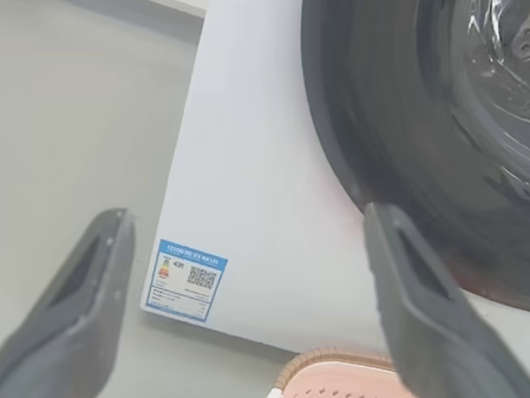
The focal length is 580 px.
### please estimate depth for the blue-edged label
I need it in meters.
0.584 metres

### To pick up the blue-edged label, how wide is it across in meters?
0.067 metres

